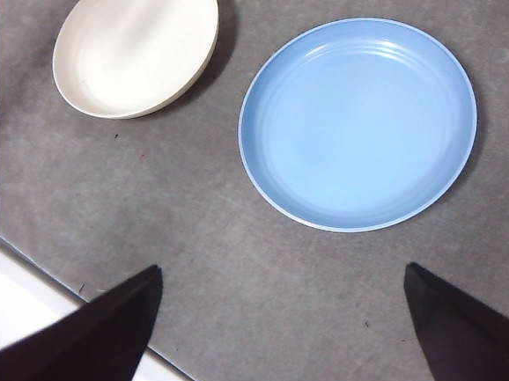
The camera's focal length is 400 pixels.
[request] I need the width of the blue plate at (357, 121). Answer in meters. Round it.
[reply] 0.20 meters
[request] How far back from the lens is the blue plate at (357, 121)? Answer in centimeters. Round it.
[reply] 36 centimeters
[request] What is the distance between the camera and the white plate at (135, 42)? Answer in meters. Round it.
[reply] 0.45 meters
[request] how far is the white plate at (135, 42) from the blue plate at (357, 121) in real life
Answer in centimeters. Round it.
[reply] 27 centimeters
